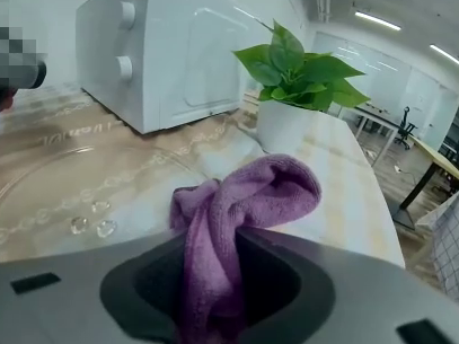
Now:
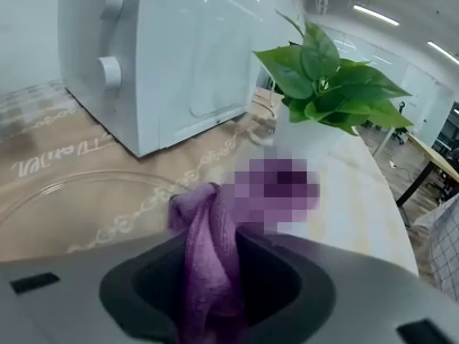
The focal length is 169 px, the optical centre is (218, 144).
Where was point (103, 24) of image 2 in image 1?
[119, 32]
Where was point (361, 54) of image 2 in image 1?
[365, 60]
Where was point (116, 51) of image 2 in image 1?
[129, 52]
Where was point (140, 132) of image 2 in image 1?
[145, 115]
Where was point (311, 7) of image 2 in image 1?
[314, 15]
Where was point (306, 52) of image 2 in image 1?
[273, 48]
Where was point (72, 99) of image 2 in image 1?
[88, 96]
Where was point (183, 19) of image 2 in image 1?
[178, 29]
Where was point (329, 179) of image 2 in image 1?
[310, 161]
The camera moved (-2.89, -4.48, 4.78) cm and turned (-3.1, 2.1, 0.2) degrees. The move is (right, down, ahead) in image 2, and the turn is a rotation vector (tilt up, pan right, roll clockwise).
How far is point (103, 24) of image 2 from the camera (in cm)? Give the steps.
Same point in image 1: (119, 32)
Lens distortion: too large to triangulate
Depth by eye ≈ 15.0 cm
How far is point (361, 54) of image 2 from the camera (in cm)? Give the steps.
Same point in image 1: (365, 60)
Lens distortion: too large to triangulate
Depth by eye ≈ 357.9 cm
